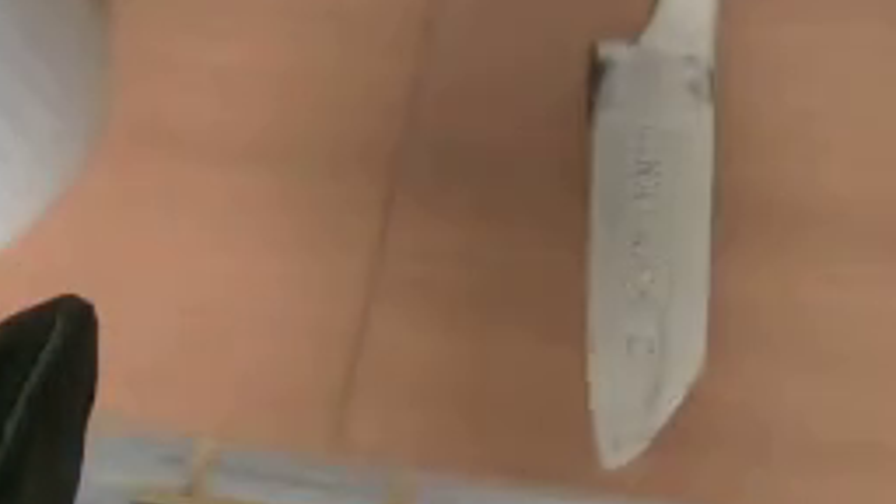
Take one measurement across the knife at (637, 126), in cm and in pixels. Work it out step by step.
True size ≈ 3.9 cm
Endpoints: (593, 124), (712, 131)
Size in the image = √((712 − 593)² + (131 − 124)²) = 119 px
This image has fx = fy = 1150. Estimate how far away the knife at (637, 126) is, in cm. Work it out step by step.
Depth = focal length × true size ÷ size in the image = 1150 × 3.9 ÷ 119 = 37.7 cm
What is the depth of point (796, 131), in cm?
38.3
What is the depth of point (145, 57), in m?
0.42
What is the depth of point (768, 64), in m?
0.39
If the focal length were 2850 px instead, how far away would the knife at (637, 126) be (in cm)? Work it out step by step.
Depth = focal length × true size ÷ size in the image = 2850 × 3.9 ÷ 119 = 93.4 cm
